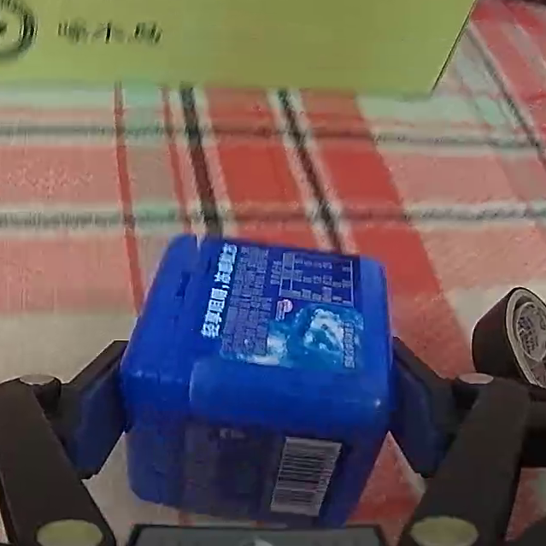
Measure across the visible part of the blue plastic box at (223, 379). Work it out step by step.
Actual span ≈ 5.4 cm
Edges: (120, 367), (392, 399)
Apparent span = √((392 - 120)² + (399 - 367)²) = 274 px
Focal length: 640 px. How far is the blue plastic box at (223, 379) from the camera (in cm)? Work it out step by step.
Depth = focal length × actual span / apparent span = 640 × 5.4 / 274 = 12.6 cm
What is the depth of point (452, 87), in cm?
36.7
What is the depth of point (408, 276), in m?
0.259
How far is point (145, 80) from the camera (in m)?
0.298
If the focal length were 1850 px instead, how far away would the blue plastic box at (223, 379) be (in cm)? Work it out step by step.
Depth = focal length × actual span / apparent span = 1850 × 5.4 / 274 = 36.5 cm
